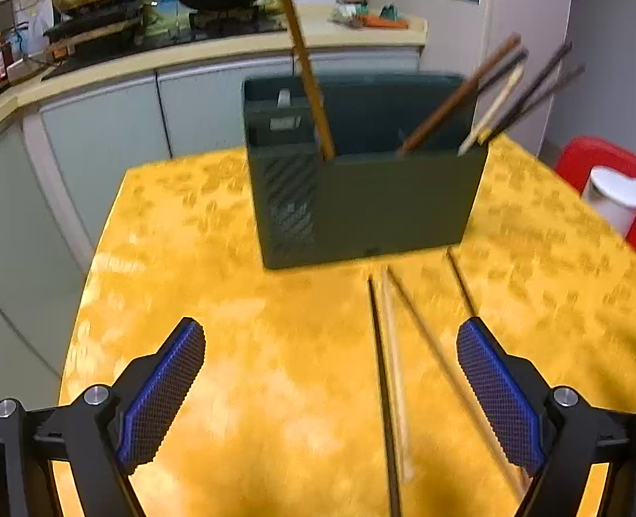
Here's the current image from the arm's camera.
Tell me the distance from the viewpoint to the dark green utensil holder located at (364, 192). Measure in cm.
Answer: 29.0 cm or so.
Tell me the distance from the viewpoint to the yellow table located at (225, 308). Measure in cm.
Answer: 30.7 cm or so.
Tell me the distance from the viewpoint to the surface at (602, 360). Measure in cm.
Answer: 24.4 cm or so.
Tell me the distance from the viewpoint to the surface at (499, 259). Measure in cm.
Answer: 34.6 cm or so.
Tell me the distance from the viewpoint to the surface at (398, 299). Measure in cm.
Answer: 31.2 cm or so.
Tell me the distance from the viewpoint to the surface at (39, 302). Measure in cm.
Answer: 76.4 cm or so.
